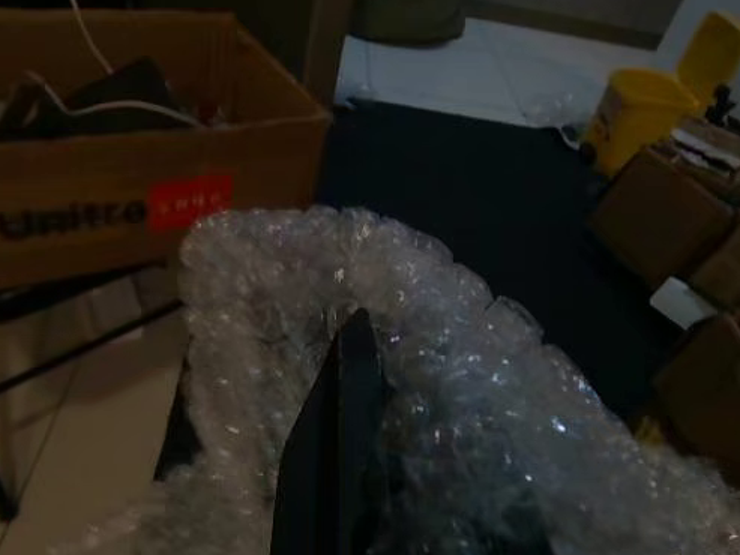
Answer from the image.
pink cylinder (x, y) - not in view
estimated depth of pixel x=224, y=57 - 87.4 cm
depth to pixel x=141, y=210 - 63.8 cm
